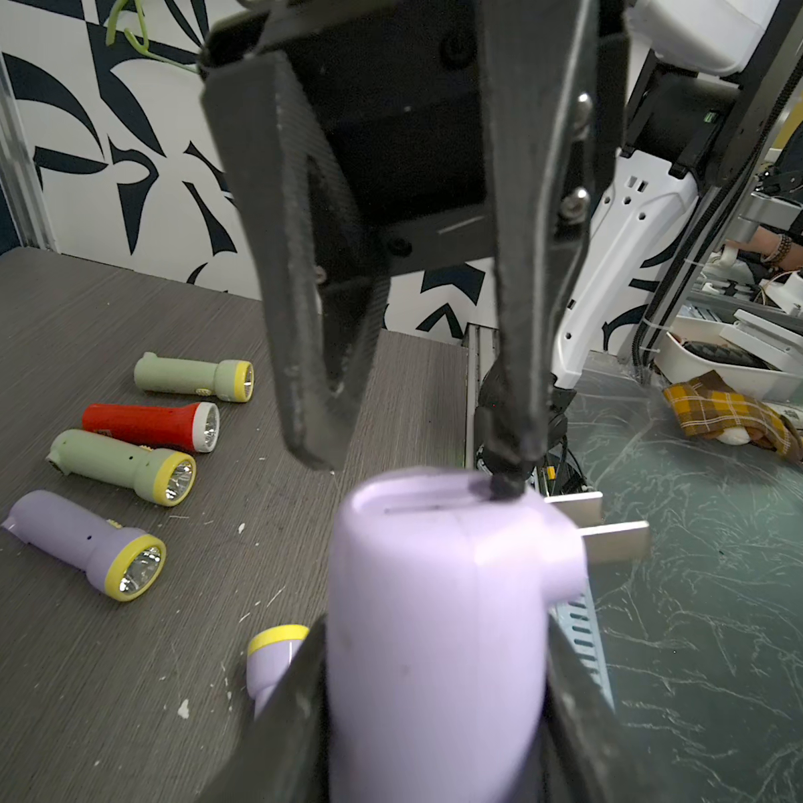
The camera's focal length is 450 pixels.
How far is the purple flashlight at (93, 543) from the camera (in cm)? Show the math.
Actual size: about 12.3 cm
Edge pixels: (19, 499), (154, 580)
Apparent size = sqrt((154 - 19)^2 + (580 - 499)^2) = 157 px
Depth = focal length * actual size / apparent size = 450 * 12.3 / 157 = 35.3 cm
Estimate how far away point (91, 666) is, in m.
0.32
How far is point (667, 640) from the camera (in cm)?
41.9
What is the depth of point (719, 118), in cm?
34.0
